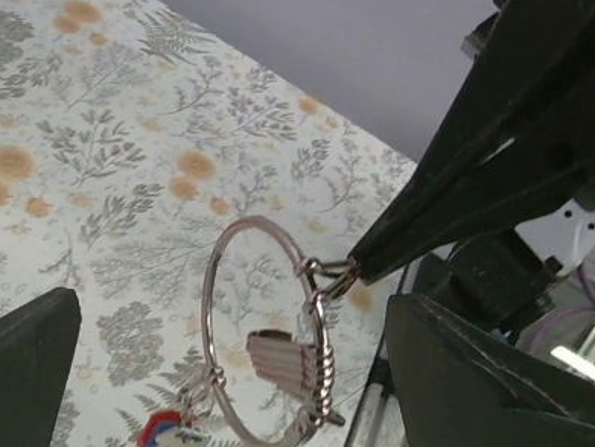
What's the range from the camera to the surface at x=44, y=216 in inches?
18.9 in
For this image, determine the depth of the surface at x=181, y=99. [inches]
26.3 in
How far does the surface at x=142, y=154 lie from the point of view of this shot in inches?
22.9 in
